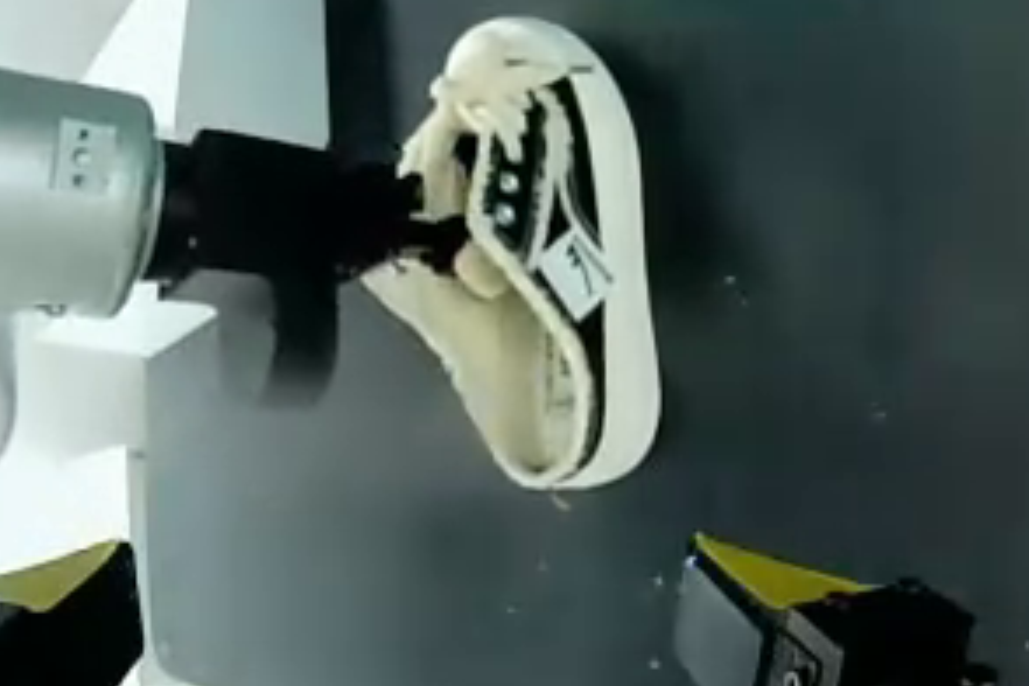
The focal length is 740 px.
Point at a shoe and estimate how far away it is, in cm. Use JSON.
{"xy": [593, 365], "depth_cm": 31.0}
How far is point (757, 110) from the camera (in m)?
0.318
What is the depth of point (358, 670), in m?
0.469
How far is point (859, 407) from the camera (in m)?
0.263
